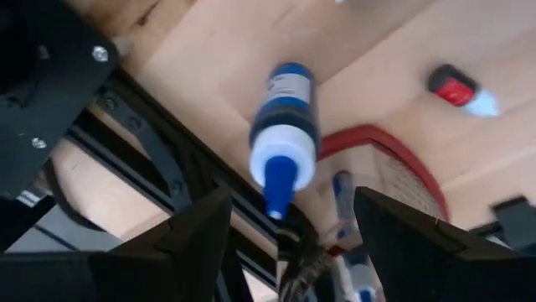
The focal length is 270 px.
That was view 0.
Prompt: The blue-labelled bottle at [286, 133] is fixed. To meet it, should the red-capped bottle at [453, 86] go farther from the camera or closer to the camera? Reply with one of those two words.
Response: closer

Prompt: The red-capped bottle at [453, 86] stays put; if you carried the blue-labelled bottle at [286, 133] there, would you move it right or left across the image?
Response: right

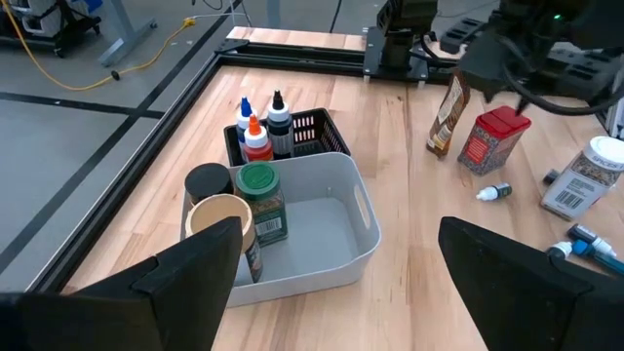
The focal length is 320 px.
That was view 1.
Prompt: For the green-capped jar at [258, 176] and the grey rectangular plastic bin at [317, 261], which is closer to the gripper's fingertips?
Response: green-capped jar

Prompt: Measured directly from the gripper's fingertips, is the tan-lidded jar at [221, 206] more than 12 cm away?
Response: Yes.

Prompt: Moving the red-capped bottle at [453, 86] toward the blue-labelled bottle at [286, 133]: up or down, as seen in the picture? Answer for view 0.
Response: down

